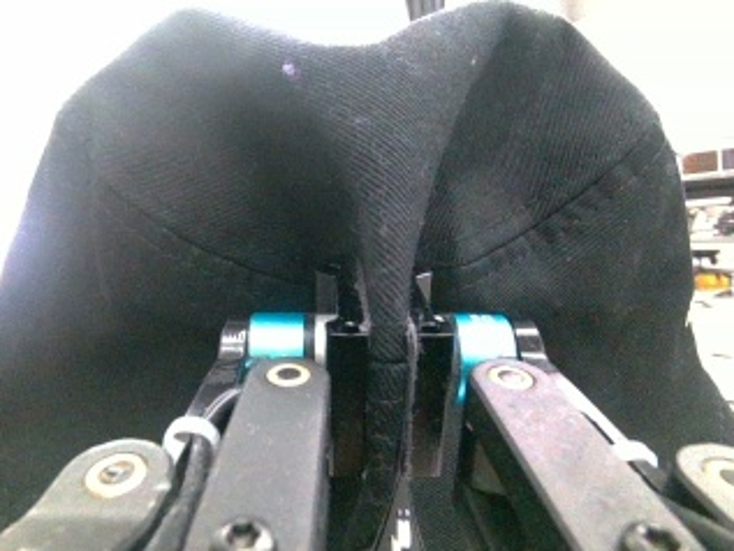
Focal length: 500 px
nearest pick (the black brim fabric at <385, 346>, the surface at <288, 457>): the surface at <288, 457>
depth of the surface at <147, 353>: 4.1 inches
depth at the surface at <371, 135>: 3.1 inches
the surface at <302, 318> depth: 3.5 inches
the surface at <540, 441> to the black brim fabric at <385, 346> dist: 1.1 inches
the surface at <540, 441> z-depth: 2.5 inches
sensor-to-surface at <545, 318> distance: 4.4 inches
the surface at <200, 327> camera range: 3.9 inches
